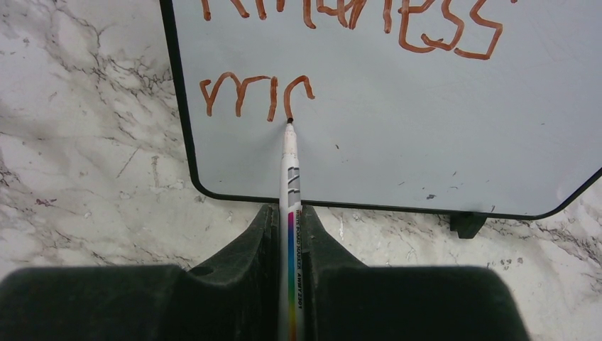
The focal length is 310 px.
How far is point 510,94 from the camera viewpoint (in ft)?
0.579

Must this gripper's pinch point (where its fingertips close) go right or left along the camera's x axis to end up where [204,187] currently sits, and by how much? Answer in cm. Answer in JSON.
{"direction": "left", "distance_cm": 6.9}

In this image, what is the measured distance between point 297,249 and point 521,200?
21.2cm

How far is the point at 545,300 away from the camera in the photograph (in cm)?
28.3

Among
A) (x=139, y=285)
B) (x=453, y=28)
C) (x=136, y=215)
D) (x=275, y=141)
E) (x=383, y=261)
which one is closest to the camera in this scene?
(x=139, y=285)

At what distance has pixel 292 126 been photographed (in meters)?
0.186

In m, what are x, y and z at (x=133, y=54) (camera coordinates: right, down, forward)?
(-0.149, -0.105, 0.268)

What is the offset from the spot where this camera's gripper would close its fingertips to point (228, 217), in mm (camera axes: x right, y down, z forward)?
(-57, 18, 108)

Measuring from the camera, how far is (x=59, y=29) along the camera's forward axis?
262 millimetres

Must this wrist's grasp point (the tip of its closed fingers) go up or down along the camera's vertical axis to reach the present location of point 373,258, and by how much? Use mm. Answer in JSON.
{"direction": "down", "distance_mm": 55}

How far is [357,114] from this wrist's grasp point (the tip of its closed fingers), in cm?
7.7

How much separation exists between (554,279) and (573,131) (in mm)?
171

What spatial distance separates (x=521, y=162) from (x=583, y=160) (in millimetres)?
42

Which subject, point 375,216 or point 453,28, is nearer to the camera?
point 453,28

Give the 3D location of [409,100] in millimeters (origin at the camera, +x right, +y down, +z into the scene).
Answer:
(63, -43, 180)

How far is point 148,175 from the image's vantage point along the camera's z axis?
253 mm

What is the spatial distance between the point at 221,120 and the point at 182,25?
5.7 centimetres

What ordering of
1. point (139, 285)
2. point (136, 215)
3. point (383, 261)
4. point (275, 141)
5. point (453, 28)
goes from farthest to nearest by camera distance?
point (383, 261) > point (136, 215) > point (275, 141) > point (453, 28) > point (139, 285)

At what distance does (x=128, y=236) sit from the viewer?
0.799ft

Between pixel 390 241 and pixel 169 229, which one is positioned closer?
pixel 169 229

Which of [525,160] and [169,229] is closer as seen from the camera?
[525,160]

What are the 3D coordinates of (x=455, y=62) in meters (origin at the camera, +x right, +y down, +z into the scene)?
(0.081, -0.060, 0.163)

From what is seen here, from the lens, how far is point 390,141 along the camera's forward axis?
201 mm

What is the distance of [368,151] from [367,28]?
8.0 cm

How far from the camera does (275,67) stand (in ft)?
0.543

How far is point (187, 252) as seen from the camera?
9.75 inches

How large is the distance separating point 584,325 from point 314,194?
0.944ft
